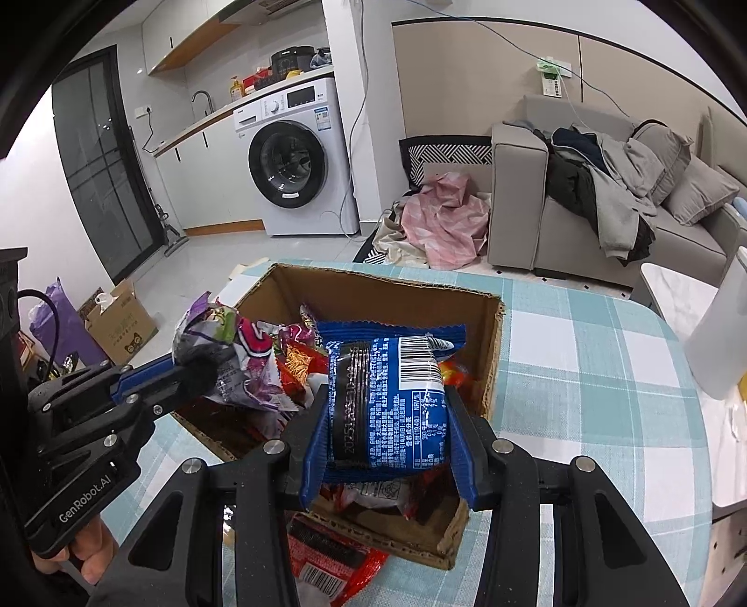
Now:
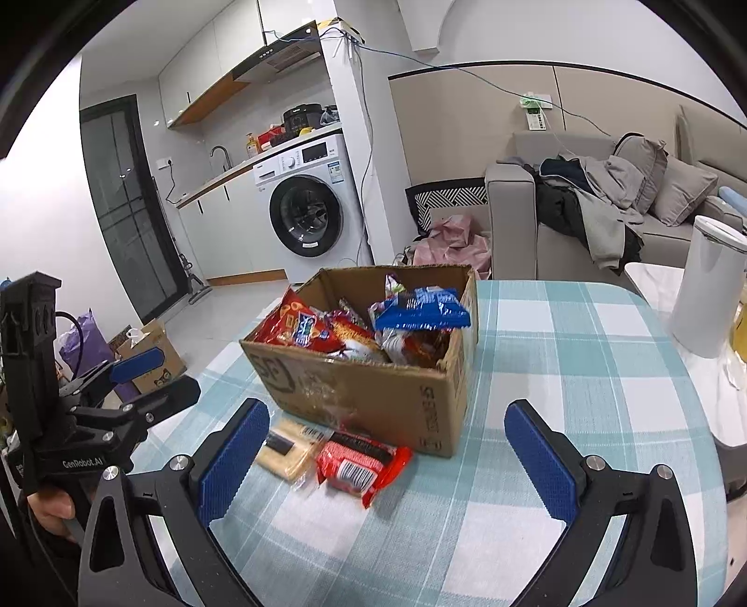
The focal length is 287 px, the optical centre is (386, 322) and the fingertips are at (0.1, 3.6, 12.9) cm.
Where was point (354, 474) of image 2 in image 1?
[320, 580]
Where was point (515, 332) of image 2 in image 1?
[531, 367]
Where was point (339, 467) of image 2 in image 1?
[301, 571]
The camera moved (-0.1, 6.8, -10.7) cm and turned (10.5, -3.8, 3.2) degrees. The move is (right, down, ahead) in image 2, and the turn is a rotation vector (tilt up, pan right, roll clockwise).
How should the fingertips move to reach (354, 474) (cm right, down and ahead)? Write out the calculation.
Match in image 1: (320, 580)
Lens distortion: too large to triangulate
Estimated depth: about 19.8 cm
Right of the camera: about -2.5 cm
Down from the camera: about 11.7 cm
From the fingertips = (right, down, depth) - fingertips = (-2.5, 11.7, 19.8) - (0.1, 3.6, 12.9) = (-2.6, 8.1, 6.9) cm
Between the fingers? no
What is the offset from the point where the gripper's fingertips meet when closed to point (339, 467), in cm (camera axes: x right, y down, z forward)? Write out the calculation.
Match in image 1: (301, 571)
Lens distortion: too large to triangulate
Estimated depth: about 20.4 cm
Right of the camera: about -3.7 cm
Down from the camera: about 11.5 cm
From the fingertips = (right, down, depth) - fingertips = (-3.7, 11.5, 20.4) - (0.1, 3.6, 12.9) = (-3.8, 7.9, 7.5) cm
Between the fingers? no
